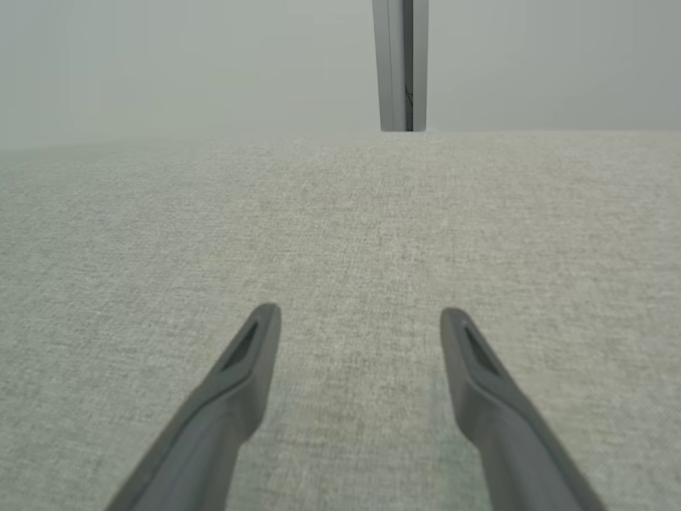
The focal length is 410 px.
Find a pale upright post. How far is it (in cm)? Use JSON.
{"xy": [400, 66], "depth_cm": 51.5}
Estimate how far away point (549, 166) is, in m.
0.215
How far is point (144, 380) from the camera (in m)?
0.126
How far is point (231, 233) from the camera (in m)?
0.185
